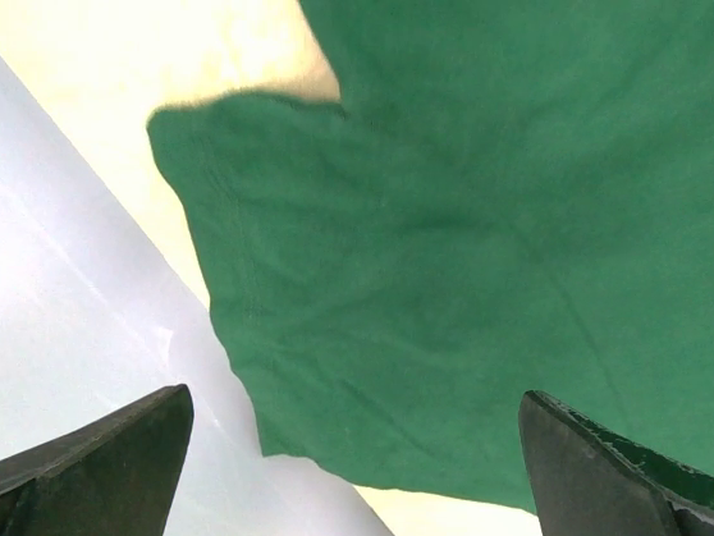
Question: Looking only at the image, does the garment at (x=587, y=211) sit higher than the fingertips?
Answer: yes

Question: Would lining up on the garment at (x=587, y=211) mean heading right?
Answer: yes

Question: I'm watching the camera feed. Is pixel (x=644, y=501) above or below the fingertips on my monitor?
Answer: below

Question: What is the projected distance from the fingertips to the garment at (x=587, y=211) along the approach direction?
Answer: roughly 4.9 cm

